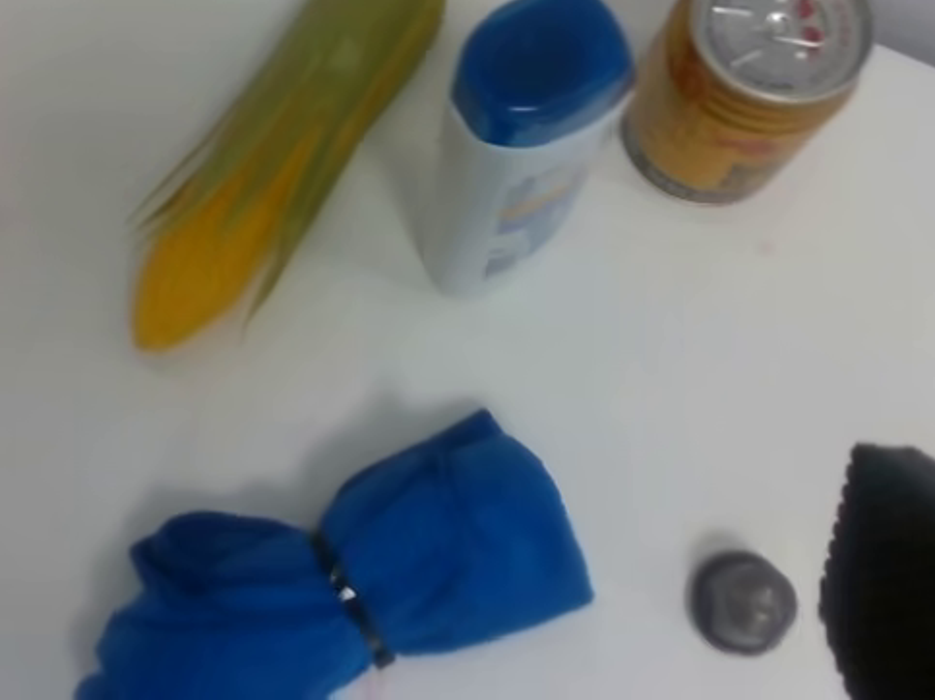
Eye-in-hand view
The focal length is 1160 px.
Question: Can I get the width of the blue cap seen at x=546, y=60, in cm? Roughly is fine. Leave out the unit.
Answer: 4

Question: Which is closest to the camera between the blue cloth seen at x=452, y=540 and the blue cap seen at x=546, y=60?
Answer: blue cap

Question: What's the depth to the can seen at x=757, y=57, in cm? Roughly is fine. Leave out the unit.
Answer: 37

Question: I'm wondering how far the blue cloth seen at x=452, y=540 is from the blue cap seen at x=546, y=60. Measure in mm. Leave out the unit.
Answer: 149

